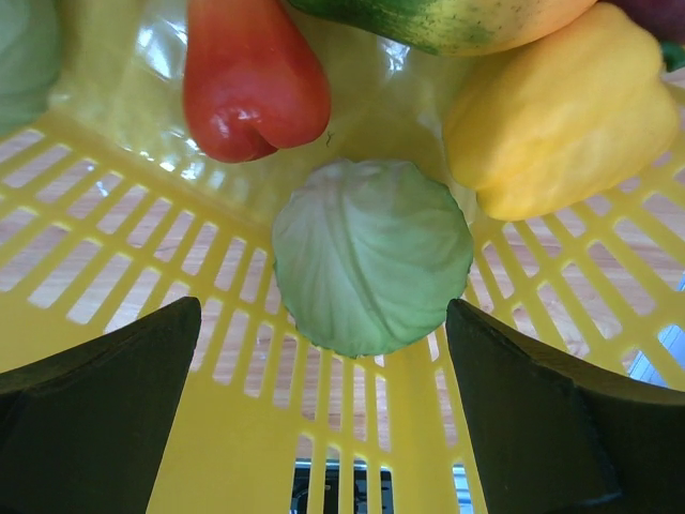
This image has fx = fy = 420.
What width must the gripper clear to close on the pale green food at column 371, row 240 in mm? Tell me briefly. Probably around 90 mm.
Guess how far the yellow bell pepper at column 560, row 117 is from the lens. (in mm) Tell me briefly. Approximately 149 mm.
